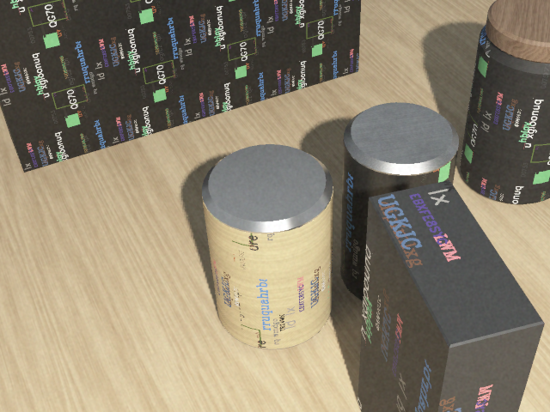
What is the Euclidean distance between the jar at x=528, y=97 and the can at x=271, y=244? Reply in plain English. Looks like 20.8 centimeters.
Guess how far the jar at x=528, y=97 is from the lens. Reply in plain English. 51.2 centimeters or so.
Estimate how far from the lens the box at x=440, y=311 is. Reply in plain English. Roughly 30.3 centimeters.
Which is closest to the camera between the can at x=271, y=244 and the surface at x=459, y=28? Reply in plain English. The can at x=271, y=244 is nearer.
